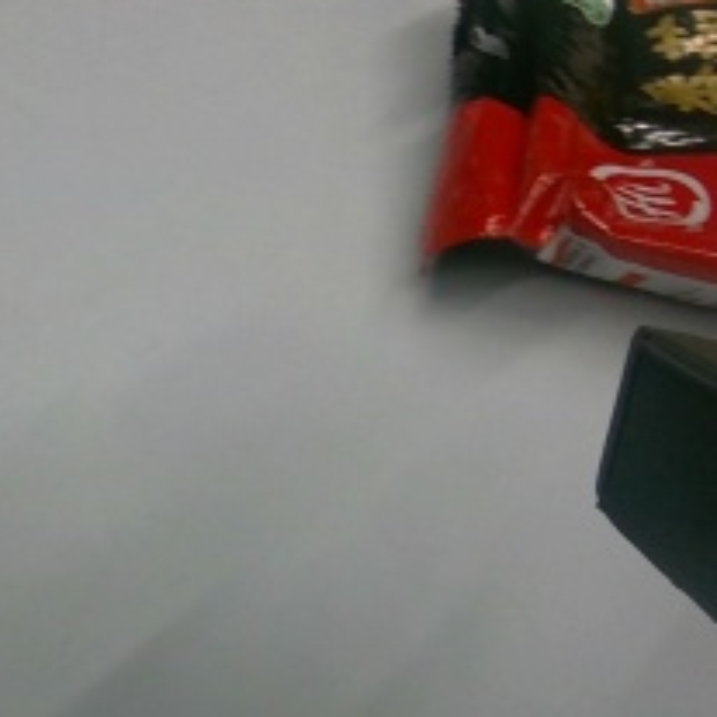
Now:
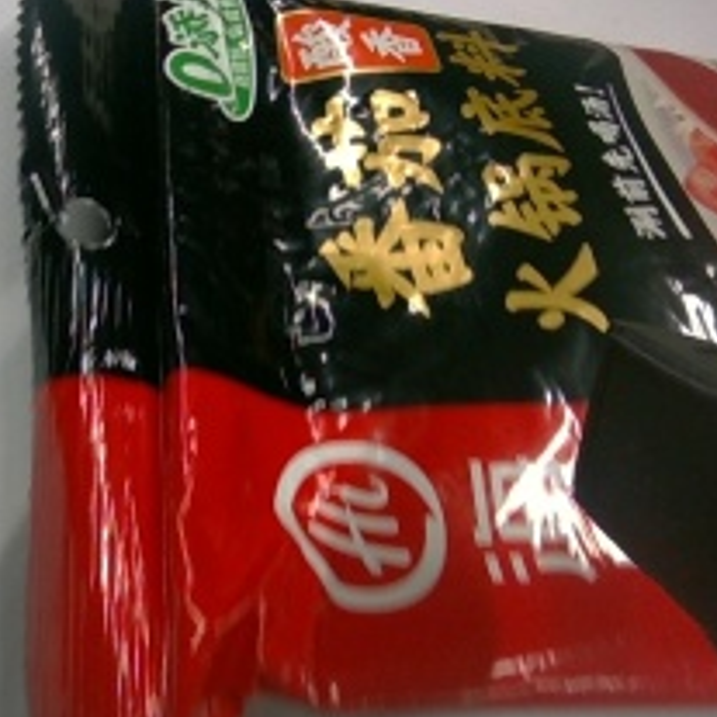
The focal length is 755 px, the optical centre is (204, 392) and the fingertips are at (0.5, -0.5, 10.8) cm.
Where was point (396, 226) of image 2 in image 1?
[702, 76]
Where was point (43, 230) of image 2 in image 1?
[465, 49]
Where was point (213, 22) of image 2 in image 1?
out of view
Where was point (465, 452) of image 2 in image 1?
out of view
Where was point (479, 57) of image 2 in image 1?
out of view
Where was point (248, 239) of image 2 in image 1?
[592, 73]
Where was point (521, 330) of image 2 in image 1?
out of view
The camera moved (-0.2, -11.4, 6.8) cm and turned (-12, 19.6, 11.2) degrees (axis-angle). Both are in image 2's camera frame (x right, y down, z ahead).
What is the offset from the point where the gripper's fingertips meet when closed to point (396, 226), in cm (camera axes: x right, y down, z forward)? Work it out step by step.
Match in image 1: (702, 76)
Lens distortion: small
With the camera's turn undone = (702, 76) rotated by (12, -19.6, -11.2) degrees = (346, -137)
Disparity in y = -137 - 226 = -363 px
Pixels from centre = -137 - 392 = -529 px
Depth = (focal length · move down - pixels from centre · move ahead) / disparity = (755 · (-11.4) - (-529) · 6.8) / (-363) = (-8607 - (-3597.2)) / (-363) = -5009.8 / (-363) = 13.8 cm
Right of the camera = (x - centre x) · depth / focal length = (396 - 204) · 13.8 / 755 = 3.5 cm
Down from the camera = (y - centre y) · depth / focal length = (226 - 392) · 13.8 / 755 = -3.0 cm
Offset = (right, down, depth) - fingertips = (3.5, -3.0, 13.8) - (0.5, -0.5, 10.8) = (3.0, -2.5, 3.0) cm
Would the fingertips close on that exact spot? no
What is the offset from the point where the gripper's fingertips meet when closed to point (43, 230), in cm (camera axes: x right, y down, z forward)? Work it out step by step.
Match in image 1: (465, 49)
Lens distortion: small
With the camera's turn undone = (465, 49) rotated by (12, -19.6, -11.2) degrees = (121, -168)
Disparity in y = -168 - 230 = -398 px
Pixels from centre = -168 - 392 = -560 px
Depth = (focal length · move down - pixels from centre · move ahead) / disparity = (755 · (-11.4) - (-560) · 6.8) / (-398) = (-8607 - (-3808)) / (-398) = -4799 / (-398) = 12.1 cm
Right of the camera = (x - centre x) · depth / focal length = (43 - 204) · 12.1 / 755 = -2.6 cm
Down from the camera = (y - centre y) · depth / focal length = (230 - 392) · 12.1 / 755 = -2.6 cm
Offset = (right, down, depth) - fingertips = (-2.6, -2.6, 12.1) - (0.5, -0.5, 10.8) = (-3.1, -2.1, 1.3) cm
Would the fingertips close on that exact spot? no
